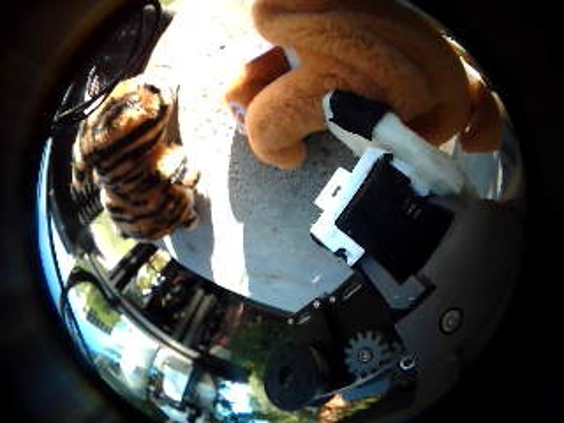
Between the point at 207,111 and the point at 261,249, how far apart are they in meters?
0.147

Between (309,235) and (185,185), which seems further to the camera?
(309,235)

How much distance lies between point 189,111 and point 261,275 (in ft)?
0.700

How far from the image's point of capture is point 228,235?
149 mm

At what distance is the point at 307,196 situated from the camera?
0.356 feet

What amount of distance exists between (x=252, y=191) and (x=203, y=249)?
0.438ft

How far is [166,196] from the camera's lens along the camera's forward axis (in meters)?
0.086

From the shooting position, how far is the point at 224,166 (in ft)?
0.350

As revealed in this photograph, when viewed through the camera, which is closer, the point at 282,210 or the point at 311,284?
the point at 282,210

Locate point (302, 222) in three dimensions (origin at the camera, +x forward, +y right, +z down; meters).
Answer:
(0.122, 0.020, 0.014)

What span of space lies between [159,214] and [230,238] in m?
0.083

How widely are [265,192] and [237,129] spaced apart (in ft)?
0.184

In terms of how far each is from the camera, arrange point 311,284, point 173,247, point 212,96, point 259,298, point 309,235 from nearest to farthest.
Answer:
point 212,96 → point 309,235 → point 311,284 → point 173,247 → point 259,298

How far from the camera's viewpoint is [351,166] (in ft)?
0.297

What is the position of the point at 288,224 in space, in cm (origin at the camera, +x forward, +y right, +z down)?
(12.6, 0.7, 1.6)

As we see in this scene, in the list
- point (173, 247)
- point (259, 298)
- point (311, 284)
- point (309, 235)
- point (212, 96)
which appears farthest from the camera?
point (259, 298)

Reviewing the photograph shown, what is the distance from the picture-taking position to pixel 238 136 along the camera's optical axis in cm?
9.3

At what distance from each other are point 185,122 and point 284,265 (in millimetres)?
186

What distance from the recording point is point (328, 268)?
5.91 inches

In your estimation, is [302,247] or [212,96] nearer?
[212,96]

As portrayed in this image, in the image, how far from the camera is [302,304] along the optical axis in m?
0.218

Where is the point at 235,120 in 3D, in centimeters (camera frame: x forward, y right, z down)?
(8.6, -3.4, -6.5)

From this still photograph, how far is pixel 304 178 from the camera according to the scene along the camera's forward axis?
10.2 cm
